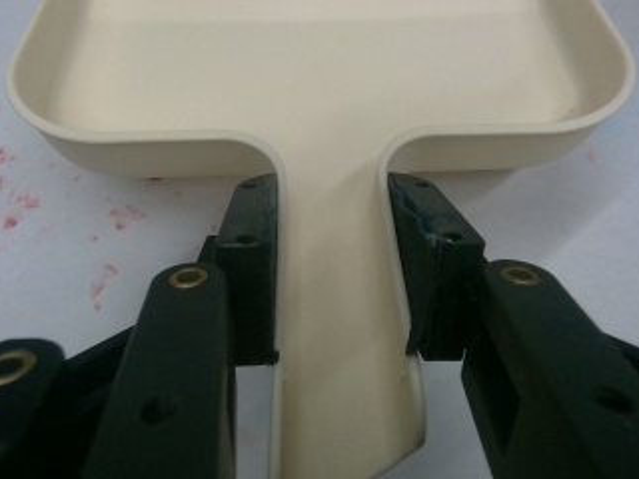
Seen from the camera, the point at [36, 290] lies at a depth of fourteen centimetres.
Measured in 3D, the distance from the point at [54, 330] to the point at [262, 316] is ten centimetres.
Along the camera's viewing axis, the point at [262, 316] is seven centimetres out.
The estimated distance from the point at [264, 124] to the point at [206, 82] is three centimetres.
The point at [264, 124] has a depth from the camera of thirteen centimetres.
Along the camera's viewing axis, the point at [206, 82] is fourteen centimetres out.
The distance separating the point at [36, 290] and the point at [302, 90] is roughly eleven centimetres.
